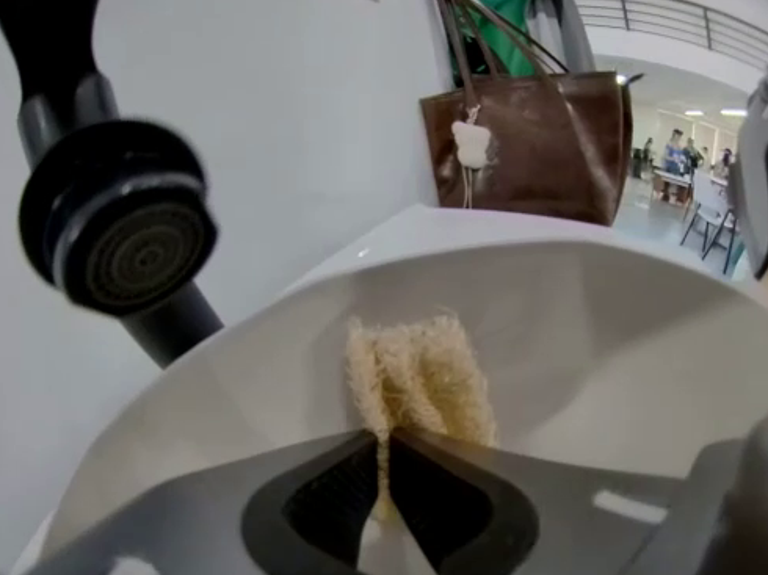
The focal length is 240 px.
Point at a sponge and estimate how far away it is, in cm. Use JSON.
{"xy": [419, 378], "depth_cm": 11.1}
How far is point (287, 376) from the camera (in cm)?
10.2
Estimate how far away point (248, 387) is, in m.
0.093
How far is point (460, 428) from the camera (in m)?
0.110
